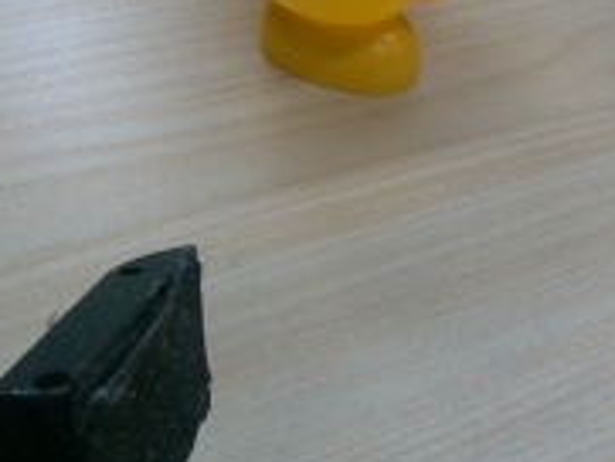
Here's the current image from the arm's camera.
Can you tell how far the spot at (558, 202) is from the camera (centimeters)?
19.6 cm
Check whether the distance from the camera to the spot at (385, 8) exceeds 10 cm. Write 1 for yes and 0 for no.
1
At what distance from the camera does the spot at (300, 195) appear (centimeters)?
19.3 cm
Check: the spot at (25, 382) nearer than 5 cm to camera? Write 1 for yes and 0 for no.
0
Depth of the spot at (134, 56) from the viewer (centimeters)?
22.9 cm
